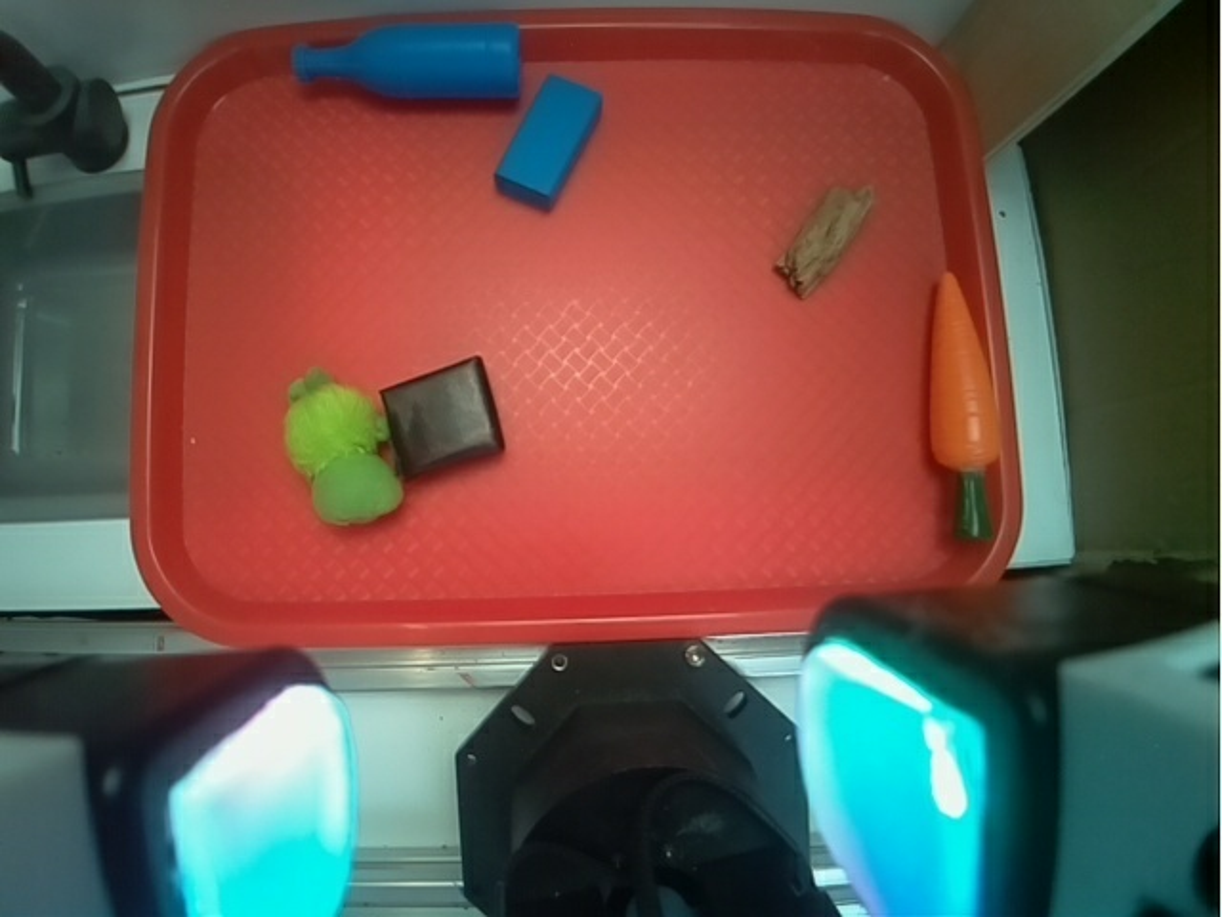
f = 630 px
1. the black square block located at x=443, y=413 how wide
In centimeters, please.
Close to 5.1 centimeters.
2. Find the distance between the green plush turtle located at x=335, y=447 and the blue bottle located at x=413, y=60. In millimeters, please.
Looks like 193 millimeters.
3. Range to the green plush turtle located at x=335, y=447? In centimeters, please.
28.5 centimeters or so.
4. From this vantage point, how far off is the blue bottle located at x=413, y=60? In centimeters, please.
It's 29.7 centimeters away.
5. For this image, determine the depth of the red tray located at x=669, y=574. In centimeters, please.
Maybe 30.4 centimeters.
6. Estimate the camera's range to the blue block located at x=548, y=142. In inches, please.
12.3 inches, roughly.
